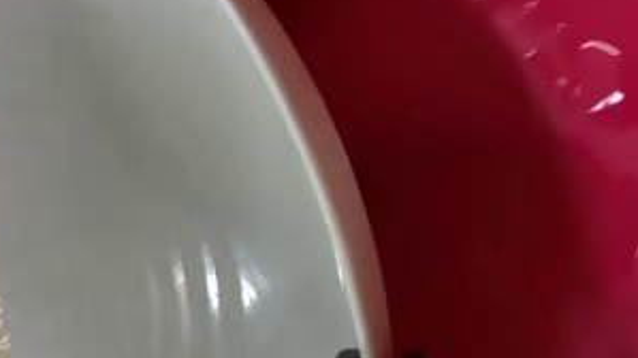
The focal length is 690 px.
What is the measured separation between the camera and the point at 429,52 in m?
0.11

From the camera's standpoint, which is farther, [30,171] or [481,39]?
[30,171]

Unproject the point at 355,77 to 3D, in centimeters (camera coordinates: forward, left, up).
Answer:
(11.9, -0.7, 1.8)

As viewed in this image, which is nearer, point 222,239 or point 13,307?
point 222,239

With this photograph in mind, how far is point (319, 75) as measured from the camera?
4.82 inches

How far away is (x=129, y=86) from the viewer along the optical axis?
11.6cm

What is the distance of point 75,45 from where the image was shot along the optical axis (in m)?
0.12

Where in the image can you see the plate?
(24, 152)

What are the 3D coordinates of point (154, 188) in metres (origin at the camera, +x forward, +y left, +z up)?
(0.119, 0.027, -0.001)

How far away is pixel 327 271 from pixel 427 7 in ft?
0.15

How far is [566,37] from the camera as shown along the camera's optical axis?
99mm

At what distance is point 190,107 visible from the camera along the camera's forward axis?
110mm

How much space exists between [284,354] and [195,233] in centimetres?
2.5

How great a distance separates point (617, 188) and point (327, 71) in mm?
52

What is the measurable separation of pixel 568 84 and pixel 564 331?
1.60 inches

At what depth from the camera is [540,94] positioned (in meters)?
0.10

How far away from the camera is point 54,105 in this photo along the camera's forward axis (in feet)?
0.42

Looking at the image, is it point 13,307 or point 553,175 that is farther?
point 13,307
